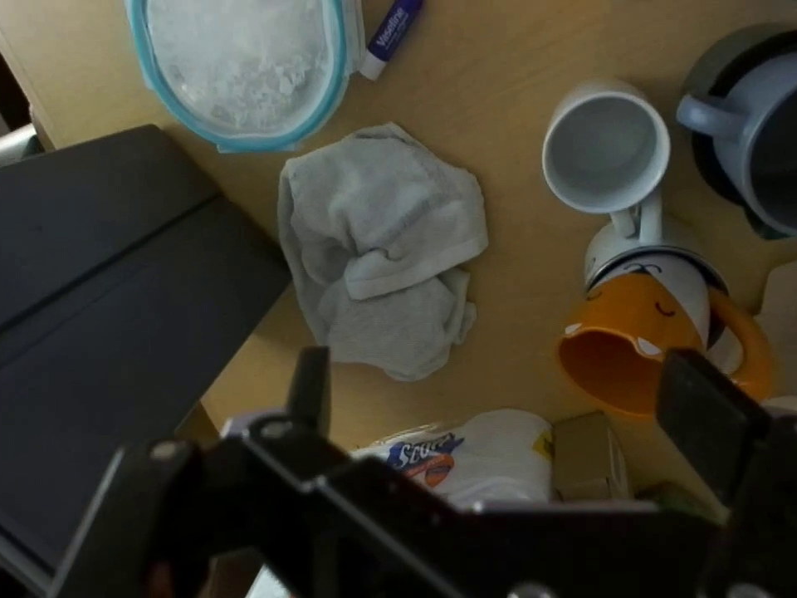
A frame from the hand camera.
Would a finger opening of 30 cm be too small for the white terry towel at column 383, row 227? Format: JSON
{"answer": false}
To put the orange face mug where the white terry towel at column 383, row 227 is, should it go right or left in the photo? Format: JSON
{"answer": "left"}
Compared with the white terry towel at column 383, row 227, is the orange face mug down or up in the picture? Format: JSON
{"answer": "down"}
